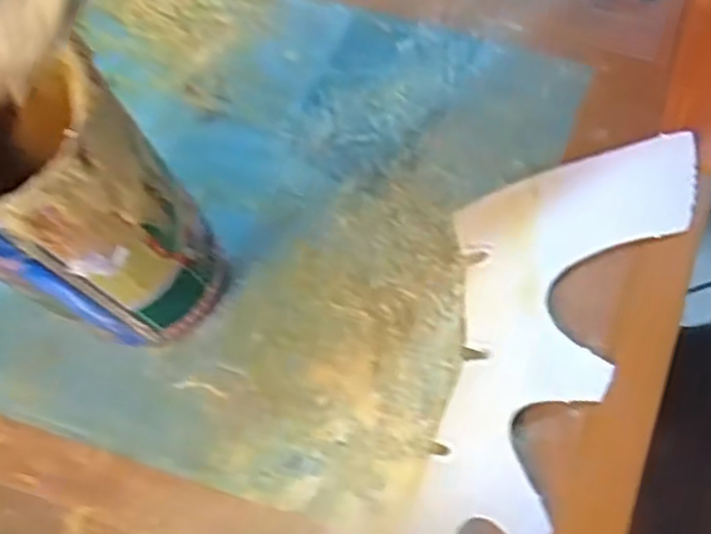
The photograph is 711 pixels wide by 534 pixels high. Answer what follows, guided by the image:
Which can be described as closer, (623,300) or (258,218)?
(623,300)

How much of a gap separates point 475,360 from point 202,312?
0.11 metres

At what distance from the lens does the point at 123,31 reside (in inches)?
15.71

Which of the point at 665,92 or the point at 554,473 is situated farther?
the point at 665,92

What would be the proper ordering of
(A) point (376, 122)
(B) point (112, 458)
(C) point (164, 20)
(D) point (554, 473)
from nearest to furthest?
(D) point (554, 473), (B) point (112, 458), (A) point (376, 122), (C) point (164, 20)

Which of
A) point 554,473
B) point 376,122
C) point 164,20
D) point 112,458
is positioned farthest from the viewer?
point 164,20

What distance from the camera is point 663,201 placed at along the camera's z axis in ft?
1.05

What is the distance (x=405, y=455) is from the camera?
11.88 inches

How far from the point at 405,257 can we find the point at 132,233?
10.9cm

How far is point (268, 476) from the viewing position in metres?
0.31

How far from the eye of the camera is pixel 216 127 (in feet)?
1.22

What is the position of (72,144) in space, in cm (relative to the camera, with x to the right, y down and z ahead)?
(-7.4, -3.3, 23.0)

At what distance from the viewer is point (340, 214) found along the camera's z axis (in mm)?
344

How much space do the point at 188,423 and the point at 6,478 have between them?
0.230 feet

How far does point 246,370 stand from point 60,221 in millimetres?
110

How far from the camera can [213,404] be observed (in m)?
0.33

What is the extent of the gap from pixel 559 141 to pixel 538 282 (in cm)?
6.8

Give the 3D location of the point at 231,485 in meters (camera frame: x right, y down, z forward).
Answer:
(-0.045, 0.081, 0.312)

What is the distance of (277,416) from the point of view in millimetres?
319

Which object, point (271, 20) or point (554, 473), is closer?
point (554, 473)

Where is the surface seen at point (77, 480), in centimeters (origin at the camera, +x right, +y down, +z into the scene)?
(-10.3, 8.1, 32.4)

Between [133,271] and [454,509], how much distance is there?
0.14 metres

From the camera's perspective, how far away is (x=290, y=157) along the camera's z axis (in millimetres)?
359
